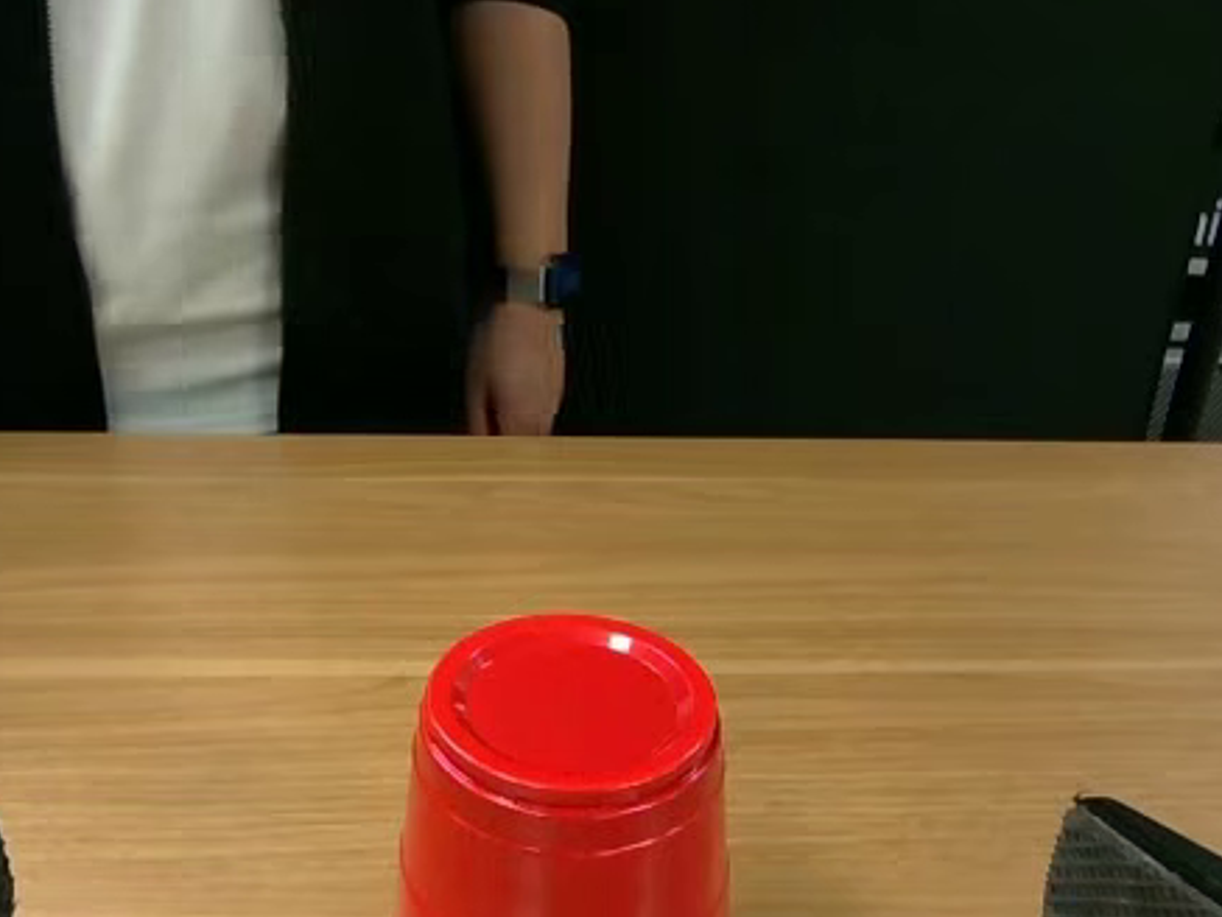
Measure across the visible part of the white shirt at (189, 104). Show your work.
Actual size: about 12.5 cm
Endpoints: (59, 117), (284, 95)
Apparent size = sqrt((284 - 59)^2 + (117 - 95)^2) = 226 px
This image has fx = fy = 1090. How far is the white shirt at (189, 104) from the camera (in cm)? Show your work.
Distance = focal length * actual size / apparent size = 1090 * 12.5 / 226 = 60.3 cm
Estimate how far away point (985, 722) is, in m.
0.398
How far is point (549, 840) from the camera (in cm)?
19.0
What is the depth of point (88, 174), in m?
0.616
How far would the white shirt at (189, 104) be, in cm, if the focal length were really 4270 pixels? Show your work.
Distance = focal length * actual size / apparent size = 4270 * 12.5 / 226 = 236.2 cm
